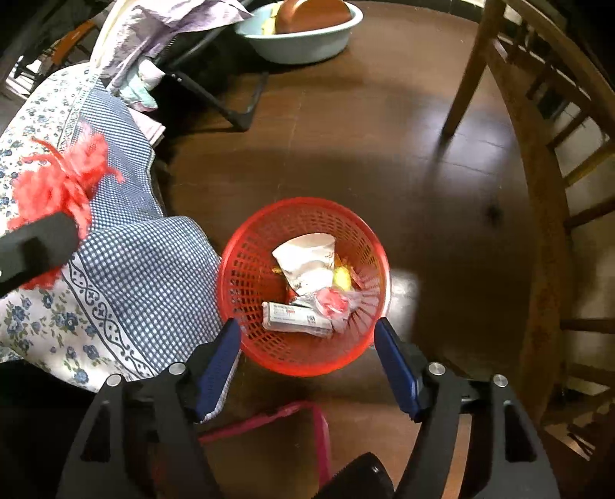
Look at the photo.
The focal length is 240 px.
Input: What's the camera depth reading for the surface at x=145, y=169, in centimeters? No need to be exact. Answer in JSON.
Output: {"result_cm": 39}
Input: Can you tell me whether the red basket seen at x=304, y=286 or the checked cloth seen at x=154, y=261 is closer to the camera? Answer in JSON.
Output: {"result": "checked cloth"}
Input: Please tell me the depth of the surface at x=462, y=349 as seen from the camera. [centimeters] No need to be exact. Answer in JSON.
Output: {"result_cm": 37}
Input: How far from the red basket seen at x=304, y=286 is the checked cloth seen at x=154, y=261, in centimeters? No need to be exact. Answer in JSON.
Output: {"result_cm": 20}
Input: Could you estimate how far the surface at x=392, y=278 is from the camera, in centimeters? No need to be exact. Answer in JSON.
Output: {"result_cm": 42}
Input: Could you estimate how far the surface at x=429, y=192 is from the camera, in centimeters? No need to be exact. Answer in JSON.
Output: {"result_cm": 43}
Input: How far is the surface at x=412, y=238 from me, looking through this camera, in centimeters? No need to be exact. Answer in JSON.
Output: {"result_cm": 42}
